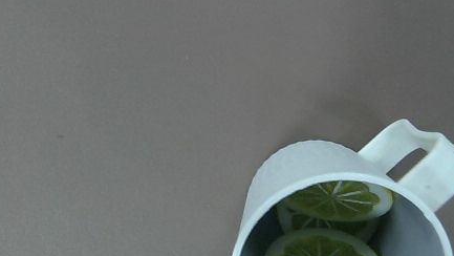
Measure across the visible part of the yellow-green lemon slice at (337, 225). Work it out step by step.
True size ≈ 5.4 cm
Edge pixels: (276, 215), (373, 232)
Apparent size = sqrt((373 - 276)^2 + (232 - 215)^2) = 98 px
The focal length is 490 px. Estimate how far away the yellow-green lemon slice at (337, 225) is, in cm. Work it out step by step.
Distance from the camera = focal length * true size / apparent size = 490 * 5.4 / 98 = 27.0 cm
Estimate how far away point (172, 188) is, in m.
0.277
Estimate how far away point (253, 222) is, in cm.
17.9
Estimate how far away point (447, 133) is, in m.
0.266
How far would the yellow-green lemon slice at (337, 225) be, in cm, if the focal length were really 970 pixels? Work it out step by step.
Distance from the camera = focal length * true size / apparent size = 970 * 5.4 / 98 = 53.4 cm
